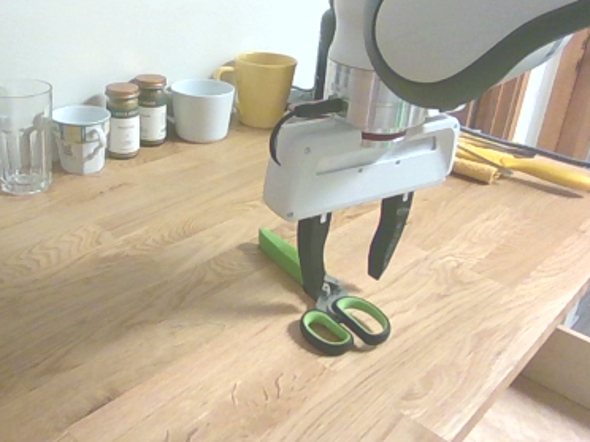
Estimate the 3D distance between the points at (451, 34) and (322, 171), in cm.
18.4
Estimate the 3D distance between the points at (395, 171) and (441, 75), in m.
0.20
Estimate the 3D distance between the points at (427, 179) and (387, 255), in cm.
8.4
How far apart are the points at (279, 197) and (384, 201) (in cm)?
14.6
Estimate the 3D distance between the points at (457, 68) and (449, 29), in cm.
2.3
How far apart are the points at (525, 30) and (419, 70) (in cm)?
5.9
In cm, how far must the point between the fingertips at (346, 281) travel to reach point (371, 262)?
4.0
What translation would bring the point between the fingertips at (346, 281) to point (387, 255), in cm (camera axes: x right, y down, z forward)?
4.0, -2.5, -0.1
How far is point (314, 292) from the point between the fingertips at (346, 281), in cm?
5.0
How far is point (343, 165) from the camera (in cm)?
52.1
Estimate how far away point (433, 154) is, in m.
0.57
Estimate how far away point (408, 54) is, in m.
0.37
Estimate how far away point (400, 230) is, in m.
0.60
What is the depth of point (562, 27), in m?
0.33
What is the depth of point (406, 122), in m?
0.50
